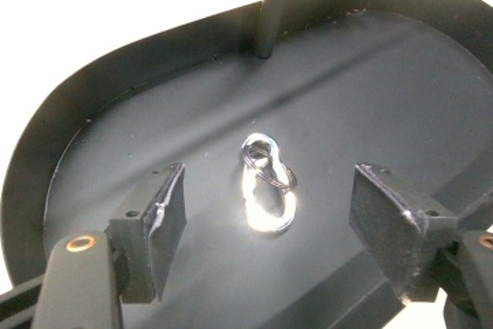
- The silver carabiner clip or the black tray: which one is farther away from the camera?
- the black tray
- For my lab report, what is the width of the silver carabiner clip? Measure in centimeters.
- approx. 2.6 centimetres
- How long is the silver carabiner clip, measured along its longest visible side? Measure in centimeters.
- approx. 5.0 centimetres
